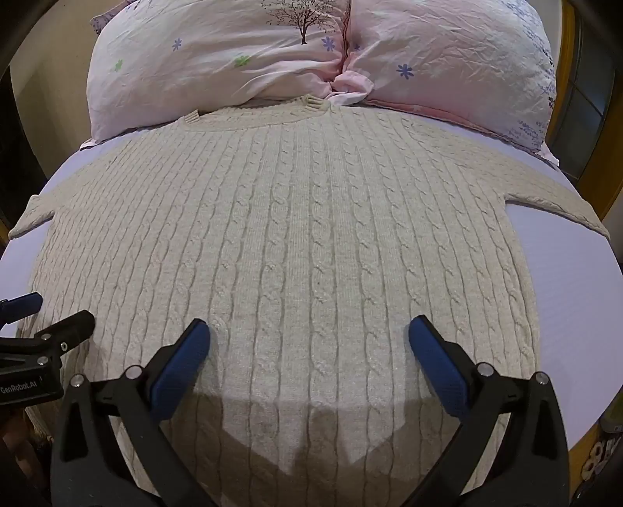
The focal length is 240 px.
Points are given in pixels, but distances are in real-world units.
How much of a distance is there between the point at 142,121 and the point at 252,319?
41.1cm

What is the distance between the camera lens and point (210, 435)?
8.0 cm

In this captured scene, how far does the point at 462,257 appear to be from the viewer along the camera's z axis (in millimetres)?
135

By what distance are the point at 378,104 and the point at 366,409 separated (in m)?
0.382

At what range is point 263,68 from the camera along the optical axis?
0.841 ft

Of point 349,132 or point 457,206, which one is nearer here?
point 457,206

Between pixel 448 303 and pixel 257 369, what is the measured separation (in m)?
0.107

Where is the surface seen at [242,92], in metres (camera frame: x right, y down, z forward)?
(-0.101, -0.240, 0.281)

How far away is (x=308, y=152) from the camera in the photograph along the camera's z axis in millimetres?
206

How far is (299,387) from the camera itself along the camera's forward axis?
96 mm

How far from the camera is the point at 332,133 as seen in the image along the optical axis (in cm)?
23.2

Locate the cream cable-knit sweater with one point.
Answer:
(296, 250)

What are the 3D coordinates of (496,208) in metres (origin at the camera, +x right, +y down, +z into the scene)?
(0.165, -0.043, 0.164)

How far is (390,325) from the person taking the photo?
0.372ft

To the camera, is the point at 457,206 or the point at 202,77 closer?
the point at 457,206

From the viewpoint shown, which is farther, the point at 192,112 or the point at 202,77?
the point at 192,112

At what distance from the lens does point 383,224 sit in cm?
15.2

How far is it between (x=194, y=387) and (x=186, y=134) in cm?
29.5
